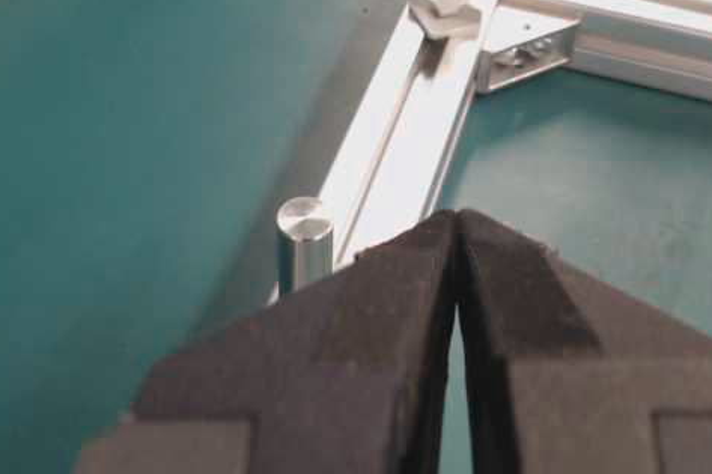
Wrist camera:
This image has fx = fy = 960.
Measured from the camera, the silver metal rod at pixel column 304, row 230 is 188 mm away.
